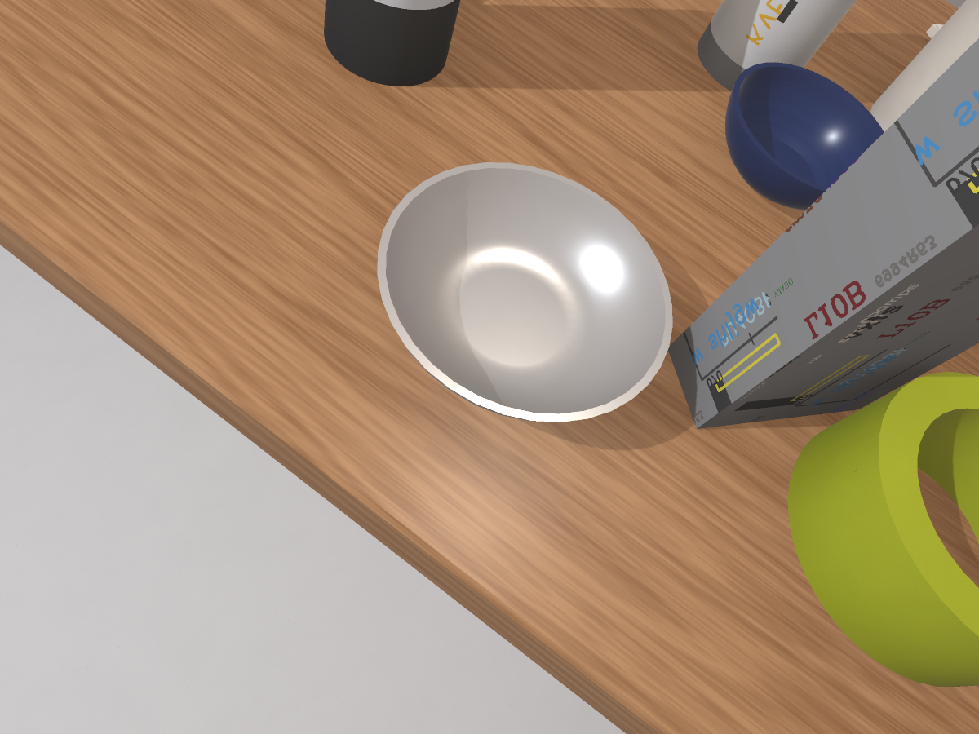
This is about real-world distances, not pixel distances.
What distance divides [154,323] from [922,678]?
0.298 m

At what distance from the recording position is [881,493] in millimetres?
221

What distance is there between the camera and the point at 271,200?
0.269 meters

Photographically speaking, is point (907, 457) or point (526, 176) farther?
point (526, 176)

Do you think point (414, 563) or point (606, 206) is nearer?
point (414, 563)

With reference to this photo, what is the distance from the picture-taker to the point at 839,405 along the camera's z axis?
28.4cm

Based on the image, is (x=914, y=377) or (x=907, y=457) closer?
(x=907, y=457)

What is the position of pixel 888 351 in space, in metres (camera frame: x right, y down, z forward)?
(0.138, -0.005, 0.232)

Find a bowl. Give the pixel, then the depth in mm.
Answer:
[794,132], 368 mm

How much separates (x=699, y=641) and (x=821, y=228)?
142 mm

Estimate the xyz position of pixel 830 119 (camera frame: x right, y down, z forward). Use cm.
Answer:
(18.3, -13.3, 36.1)

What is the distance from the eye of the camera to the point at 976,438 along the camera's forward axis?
26.5 centimetres

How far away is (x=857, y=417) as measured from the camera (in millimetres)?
256

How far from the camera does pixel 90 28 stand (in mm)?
286

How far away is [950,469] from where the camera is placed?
282mm

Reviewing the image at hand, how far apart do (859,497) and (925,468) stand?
0.086m

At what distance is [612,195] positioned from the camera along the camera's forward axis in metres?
0.321

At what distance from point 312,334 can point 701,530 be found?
16.1 cm
